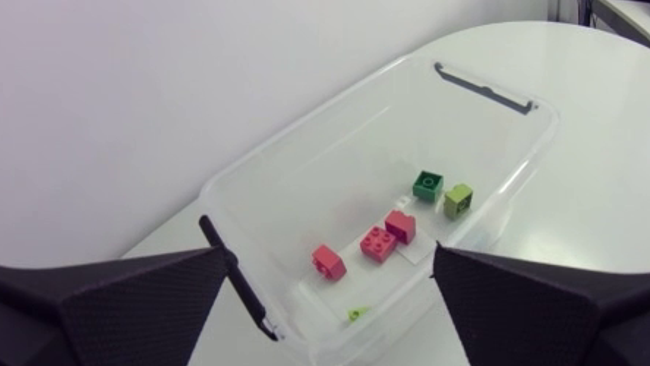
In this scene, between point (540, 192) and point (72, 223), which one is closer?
point (540, 192)

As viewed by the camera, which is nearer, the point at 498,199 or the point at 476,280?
the point at 476,280

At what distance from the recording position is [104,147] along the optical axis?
410 mm

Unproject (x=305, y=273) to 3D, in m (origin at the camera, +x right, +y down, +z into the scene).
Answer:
(-0.024, 0.110, 0.393)

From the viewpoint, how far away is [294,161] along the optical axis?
313 millimetres

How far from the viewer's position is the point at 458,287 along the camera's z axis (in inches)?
3.51

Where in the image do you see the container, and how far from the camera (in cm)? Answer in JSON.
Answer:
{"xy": [258, 170], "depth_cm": 29.6}

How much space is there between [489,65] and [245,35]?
48.3 cm

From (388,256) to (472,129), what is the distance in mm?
176

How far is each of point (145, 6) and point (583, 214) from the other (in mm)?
641

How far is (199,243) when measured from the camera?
473 mm

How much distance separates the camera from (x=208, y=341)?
36.1cm

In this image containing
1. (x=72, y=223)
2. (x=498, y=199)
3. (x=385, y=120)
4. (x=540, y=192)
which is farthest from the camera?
(x=72, y=223)

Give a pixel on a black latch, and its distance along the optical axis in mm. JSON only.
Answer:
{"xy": [246, 292], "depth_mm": 194}

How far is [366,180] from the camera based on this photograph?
37.8 centimetres

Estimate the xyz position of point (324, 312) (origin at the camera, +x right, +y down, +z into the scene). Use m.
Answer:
(-0.001, 0.147, 0.357)

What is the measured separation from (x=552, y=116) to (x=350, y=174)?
215 mm

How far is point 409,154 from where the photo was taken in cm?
40.3

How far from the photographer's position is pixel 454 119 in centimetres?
35.3
